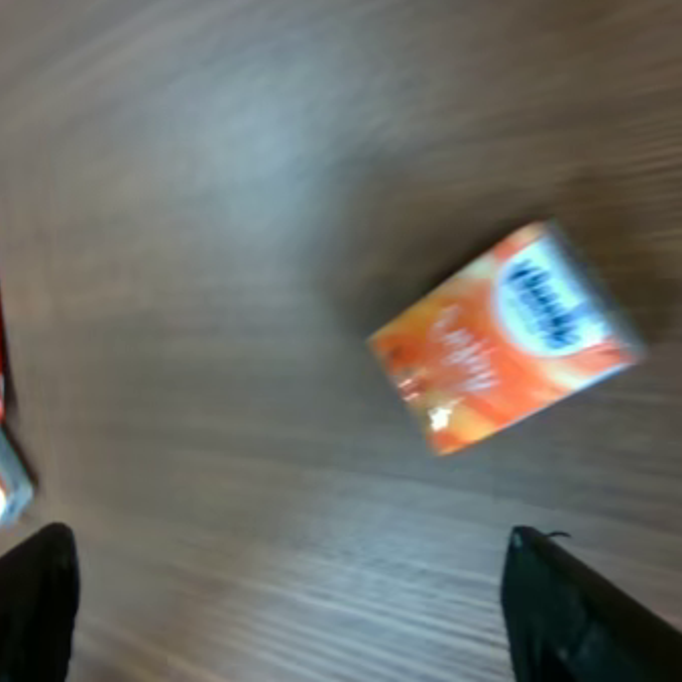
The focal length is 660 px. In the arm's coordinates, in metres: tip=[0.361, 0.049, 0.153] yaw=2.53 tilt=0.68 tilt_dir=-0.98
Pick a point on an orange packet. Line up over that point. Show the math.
Orange packet: at (513, 337)
Spot straight below the gripper: (560, 360)
Offset right in the image ≈ -0.014 m
Offset up in the image ≈ 0.005 m
Image right, in the arm's axes = (cos(yaw), sin(yaw)) = (cos(2.53), sin(2.53)) = (-0.819, 0.574)
Image up, in the arm's axes = (-sin(yaw), cos(yaw)) = (-0.574, -0.819)
Move = offset right · image right + offset up · image up = -0.014 · (-0.819, 0.574) + 0.005 · (-0.574, -0.819) = (0.009, -0.012) m
New position = tip + move = (0.361, 0.049) + (0.009, -0.012) = (0.370, 0.037) m
Length of the move = √(0.009² + (-0.012)²) = 0.015 m
Lined up before the move (within 0.02 m)? 0.015 < 0.02, so yes
